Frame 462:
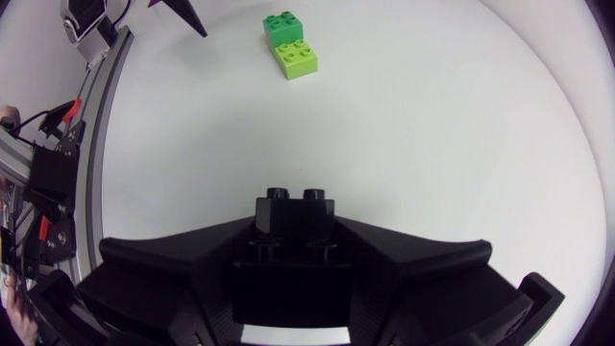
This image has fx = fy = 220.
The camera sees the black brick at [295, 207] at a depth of 9 cm.
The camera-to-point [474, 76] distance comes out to 19 cm.
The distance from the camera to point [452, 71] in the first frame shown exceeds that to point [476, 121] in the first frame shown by 3 cm.
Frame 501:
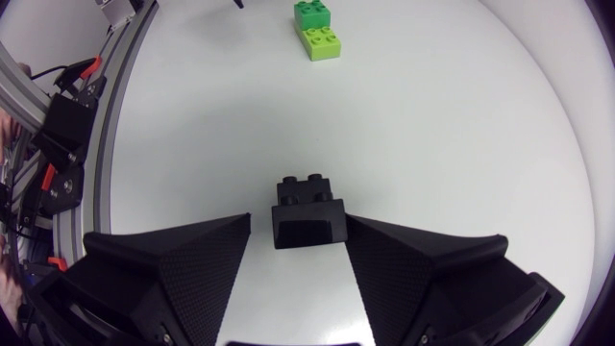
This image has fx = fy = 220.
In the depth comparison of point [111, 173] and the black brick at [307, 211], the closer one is the black brick at [307, 211].
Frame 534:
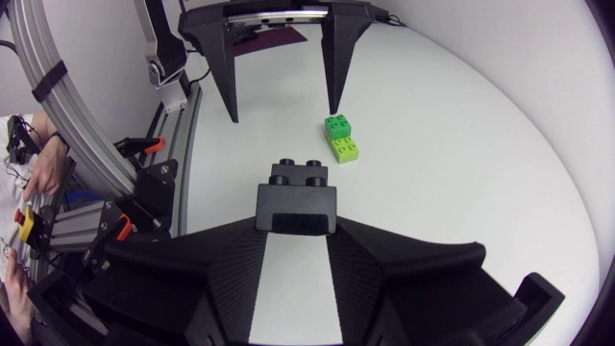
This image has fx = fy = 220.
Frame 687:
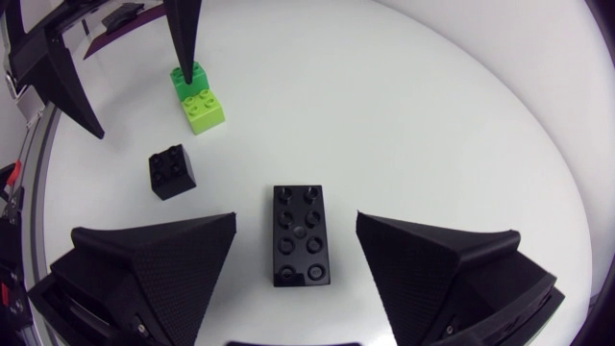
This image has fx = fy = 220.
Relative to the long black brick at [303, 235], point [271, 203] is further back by 3 cm.
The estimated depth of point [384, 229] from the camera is 8 cm.
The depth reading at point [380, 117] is 21 cm.
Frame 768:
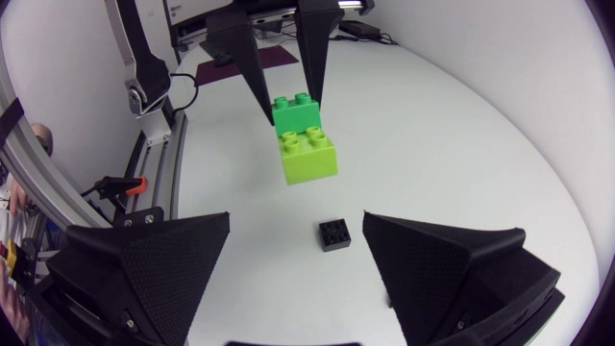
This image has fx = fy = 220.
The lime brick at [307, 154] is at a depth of 12 cm.
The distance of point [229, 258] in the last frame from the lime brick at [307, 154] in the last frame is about 19 cm.
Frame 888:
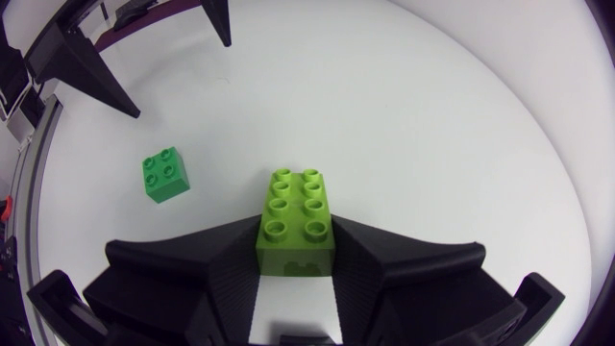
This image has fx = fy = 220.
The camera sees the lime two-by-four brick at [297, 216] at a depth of 10 cm.
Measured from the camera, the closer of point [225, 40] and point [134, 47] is point [225, 40].
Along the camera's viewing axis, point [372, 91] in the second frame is 19 cm out.
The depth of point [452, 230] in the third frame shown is 23 cm.
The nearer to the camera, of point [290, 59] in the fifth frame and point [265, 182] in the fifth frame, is point [265, 182] in the fifth frame.
